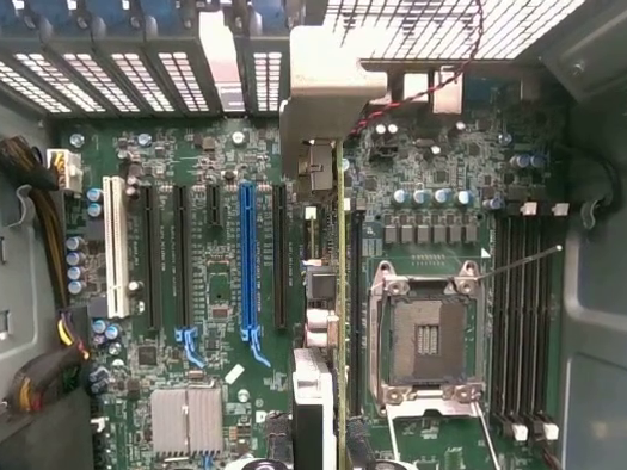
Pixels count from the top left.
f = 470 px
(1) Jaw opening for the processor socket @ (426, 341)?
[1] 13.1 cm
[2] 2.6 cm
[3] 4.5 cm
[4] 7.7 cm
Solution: [4]
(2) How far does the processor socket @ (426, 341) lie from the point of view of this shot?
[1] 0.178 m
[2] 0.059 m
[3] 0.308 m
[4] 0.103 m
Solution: [3]
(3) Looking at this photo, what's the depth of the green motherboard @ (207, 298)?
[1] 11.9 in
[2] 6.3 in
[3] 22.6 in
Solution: [1]
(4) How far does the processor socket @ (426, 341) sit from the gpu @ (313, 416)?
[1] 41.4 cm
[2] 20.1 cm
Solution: [2]
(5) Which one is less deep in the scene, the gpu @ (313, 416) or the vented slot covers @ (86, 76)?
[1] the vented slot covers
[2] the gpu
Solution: [2]
